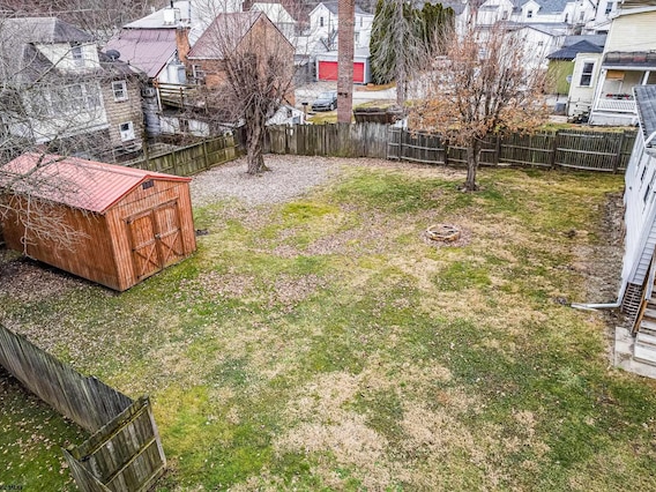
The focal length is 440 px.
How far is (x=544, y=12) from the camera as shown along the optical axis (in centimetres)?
6102

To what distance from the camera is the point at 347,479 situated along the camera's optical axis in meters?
6.73

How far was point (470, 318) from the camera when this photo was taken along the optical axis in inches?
414

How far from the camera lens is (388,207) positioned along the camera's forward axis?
17.1 metres

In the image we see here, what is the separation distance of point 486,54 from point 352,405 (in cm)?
1354

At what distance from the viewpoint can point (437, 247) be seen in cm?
1390

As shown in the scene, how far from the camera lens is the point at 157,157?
19.1 m

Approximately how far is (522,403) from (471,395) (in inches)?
34.3

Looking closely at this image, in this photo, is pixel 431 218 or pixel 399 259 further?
pixel 431 218

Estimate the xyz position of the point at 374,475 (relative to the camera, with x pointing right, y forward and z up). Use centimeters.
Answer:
(71, 680, -350)

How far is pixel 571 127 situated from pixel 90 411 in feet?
93.2

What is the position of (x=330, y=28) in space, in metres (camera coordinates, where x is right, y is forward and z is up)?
(0.32, 54.21, 26.55)

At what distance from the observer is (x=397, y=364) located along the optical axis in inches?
358

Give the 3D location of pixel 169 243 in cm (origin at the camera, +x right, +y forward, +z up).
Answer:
(-456, 1263, 8)

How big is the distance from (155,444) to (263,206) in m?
11.7

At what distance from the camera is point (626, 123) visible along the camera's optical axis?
2638 cm

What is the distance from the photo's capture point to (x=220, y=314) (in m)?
10.7

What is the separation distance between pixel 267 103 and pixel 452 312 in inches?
516

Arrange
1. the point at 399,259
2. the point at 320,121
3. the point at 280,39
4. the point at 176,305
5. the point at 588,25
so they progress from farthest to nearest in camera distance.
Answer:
the point at 588,25
the point at 320,121
the point at 280,39
the point at 399,259
the point at 176,305

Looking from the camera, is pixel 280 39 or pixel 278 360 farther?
pixel 280 39

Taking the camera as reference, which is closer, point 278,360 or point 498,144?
point 278,360

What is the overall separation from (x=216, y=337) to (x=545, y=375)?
684cm

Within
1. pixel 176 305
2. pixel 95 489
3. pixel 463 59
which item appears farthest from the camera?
pixel 463 59
